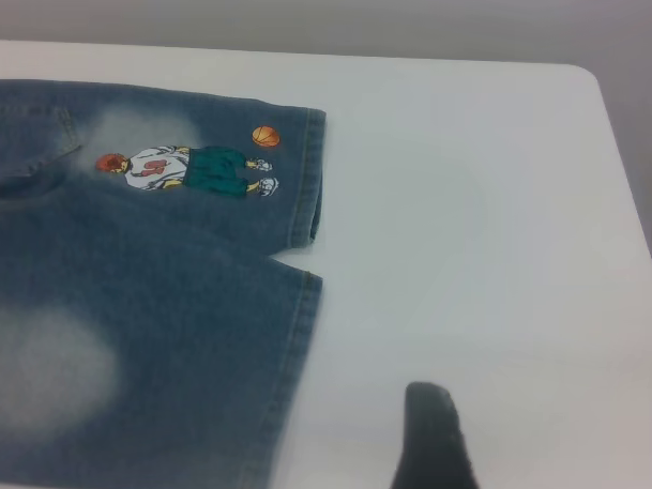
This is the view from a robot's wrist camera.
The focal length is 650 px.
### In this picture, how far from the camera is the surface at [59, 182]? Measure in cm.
59.6 cm

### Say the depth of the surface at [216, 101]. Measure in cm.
68.9 cm

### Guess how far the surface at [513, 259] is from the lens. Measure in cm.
56.5 cm

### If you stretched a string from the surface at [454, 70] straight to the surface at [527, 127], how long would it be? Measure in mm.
116 mm

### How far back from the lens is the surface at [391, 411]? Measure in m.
0.473 m

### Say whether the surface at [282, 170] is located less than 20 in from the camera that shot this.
No

